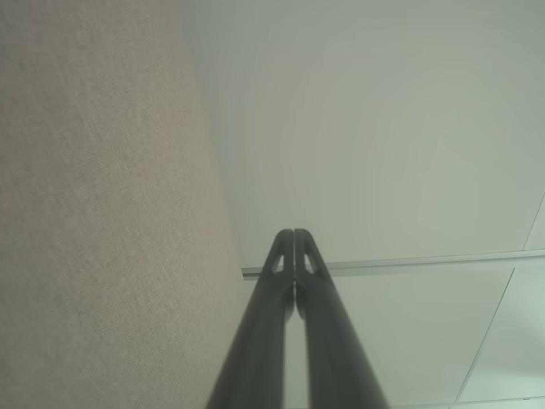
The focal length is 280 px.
**Question:** So how far away from us is point x=441, y=203 in this picture?
**Answer:** approximately 0.77 meters

**Question:** Work out how far point x=489, y=201 is from point x=294, y=216.
**Answer:** approximately 0.58 meters

**Question:** delta depth point x=294, y=216 vs point x=422, y=149?
**Answer:** approximately 0.16 meters

**Question:** So how far away from us is point x=489, y=201 in this picture?
**Answer:** approximately 0.75 meters

**Question:** Depth of point x=135, y=318 from the viewer?
**Answer:** approximately 0.22 meters

**Question:** Camera-to-point x=91, y=364 range?
**Answer:** approximately 0.18 meters

